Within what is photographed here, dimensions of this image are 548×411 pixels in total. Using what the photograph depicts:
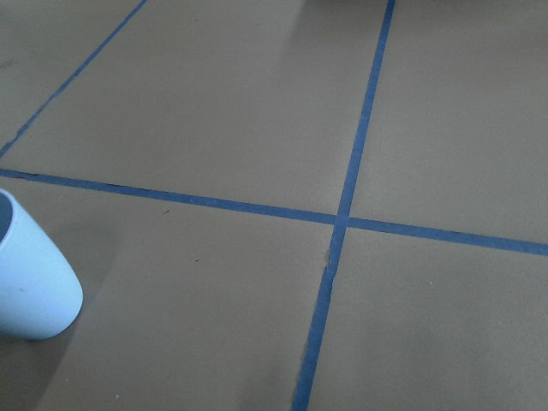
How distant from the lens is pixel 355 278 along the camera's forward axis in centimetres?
30.0

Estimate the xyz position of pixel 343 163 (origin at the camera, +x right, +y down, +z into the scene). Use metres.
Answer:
(0.065, -0.039, 0.373)

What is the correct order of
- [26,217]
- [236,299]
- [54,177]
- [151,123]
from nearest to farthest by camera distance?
[26,217] → [236,299] → [54,177] → [151,123]

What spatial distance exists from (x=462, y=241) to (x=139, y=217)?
0.913 feet

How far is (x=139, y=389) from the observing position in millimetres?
272

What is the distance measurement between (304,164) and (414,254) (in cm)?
13.3

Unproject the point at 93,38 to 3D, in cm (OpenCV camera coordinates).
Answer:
(-27.7, -25.4, 60.3)

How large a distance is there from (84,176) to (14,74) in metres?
0.286

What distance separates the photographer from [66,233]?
0.368m

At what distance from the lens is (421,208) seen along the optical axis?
0.330 meters

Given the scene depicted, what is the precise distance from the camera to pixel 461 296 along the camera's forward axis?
0.280 meters

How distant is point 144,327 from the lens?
300 millimetres

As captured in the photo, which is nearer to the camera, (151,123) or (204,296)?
(204,296)

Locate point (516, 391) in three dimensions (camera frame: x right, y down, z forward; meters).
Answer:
(0.147, 0.114, 0.240)

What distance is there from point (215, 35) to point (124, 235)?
333mm

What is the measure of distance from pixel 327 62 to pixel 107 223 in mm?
307

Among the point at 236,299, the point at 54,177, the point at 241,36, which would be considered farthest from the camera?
the point at 241,36

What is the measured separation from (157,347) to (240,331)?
0.203ft

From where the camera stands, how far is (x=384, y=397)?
248mm

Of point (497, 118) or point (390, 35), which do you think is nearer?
point (497, 118)

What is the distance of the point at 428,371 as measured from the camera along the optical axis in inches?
9.99

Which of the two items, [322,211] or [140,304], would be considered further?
[322,211]

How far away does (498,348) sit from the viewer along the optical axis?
0.256 metres
